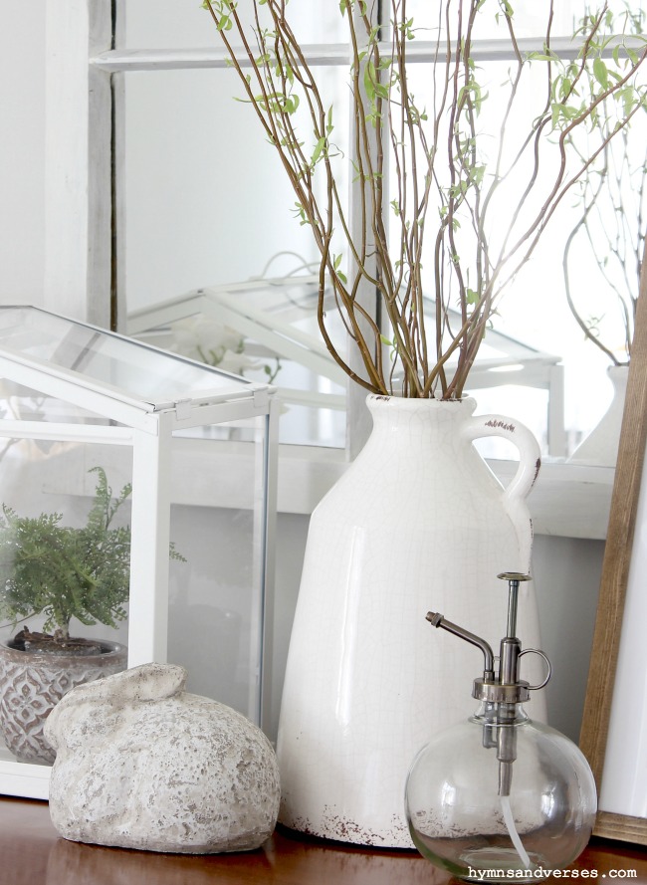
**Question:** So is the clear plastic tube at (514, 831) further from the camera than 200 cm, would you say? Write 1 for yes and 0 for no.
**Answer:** 0

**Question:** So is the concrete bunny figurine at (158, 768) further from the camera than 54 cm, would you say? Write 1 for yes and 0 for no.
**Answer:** 1

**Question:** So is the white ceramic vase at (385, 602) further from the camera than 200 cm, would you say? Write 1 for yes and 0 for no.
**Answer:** 0

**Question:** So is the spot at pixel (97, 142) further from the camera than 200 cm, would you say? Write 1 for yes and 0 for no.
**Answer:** 0

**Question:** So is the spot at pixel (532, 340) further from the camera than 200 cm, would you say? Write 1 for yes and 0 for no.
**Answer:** 0

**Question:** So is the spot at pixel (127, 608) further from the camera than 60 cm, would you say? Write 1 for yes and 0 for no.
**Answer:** 1

